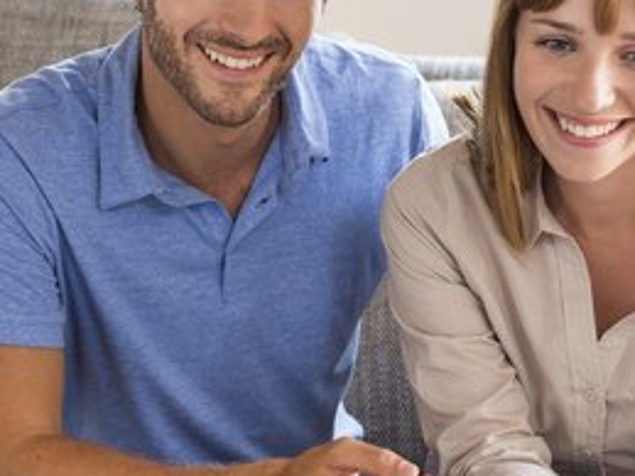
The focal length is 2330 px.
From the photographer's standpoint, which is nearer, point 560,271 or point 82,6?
point 560,271

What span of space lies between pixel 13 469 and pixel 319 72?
20.8 inches

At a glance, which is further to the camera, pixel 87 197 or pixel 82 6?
pixel 82 6

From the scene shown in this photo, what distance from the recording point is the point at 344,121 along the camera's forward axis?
238 centimetres

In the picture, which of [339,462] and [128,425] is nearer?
[339,462]

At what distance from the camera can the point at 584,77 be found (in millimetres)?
2133

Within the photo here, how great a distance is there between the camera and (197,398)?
231 centimetres

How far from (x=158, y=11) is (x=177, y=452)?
44 centimetres

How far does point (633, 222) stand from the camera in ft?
7.45

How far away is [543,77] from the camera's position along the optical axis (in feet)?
7.13

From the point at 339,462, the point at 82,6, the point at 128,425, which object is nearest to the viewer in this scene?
the point at 339,462

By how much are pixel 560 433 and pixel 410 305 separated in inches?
7.8

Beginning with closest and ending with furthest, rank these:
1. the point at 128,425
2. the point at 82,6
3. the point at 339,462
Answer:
the point at 339,462 → the point at 128,425 → the point at 82,6

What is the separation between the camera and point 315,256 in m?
2.33

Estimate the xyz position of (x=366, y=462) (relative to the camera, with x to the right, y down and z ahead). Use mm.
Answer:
(41, 187, 1948)

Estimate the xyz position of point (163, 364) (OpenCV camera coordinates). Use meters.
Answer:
(-0.15, 0.12, 2.29)

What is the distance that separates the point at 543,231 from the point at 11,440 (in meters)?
0.54

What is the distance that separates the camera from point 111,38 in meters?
2.71

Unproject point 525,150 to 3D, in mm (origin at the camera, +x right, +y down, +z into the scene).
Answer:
(200, -83, 2255)

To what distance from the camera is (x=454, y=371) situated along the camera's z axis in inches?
87.8

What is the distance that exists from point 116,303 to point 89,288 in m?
0.03

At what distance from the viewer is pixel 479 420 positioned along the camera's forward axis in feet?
7.25

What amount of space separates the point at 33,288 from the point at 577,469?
56 cm
